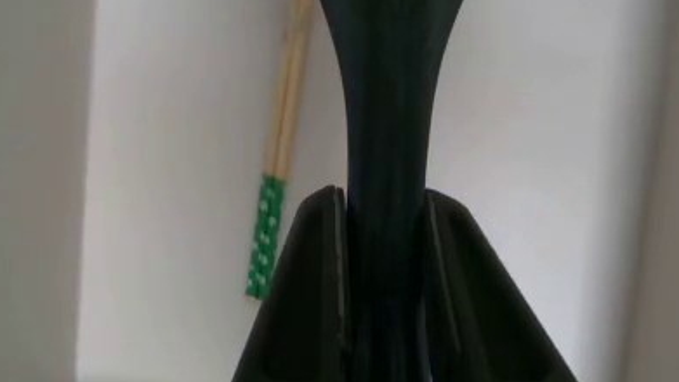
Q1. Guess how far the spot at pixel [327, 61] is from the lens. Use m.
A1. The range from the camera to the spot at pixel [327, 61] is 0.336 m.

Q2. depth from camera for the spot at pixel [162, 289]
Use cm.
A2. Measured from the camera, the spot at pixel [162, 289] is 34.7 cm away.

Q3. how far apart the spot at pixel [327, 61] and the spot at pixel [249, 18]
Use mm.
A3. The estimated distance from the spot at pixel [249, 18] to the spot at pixel [327, 61] is 52 mm.

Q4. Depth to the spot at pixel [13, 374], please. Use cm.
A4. The spot at pixel [13, 374] lies at roughly 29.3 cm from the camera.

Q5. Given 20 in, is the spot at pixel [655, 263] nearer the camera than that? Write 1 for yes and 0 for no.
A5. 1

